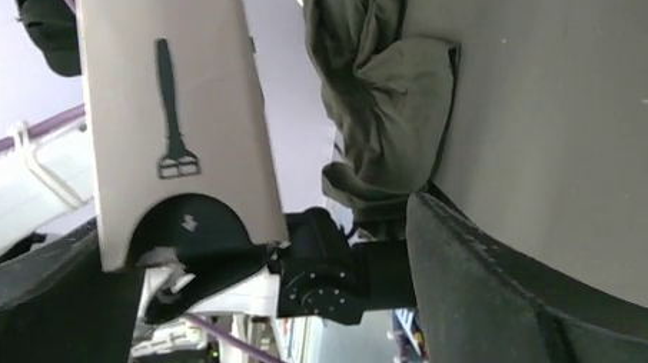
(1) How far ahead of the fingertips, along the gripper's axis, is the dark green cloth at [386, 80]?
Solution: About 316 mm, forward only.
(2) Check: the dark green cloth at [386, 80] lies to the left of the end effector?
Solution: nope
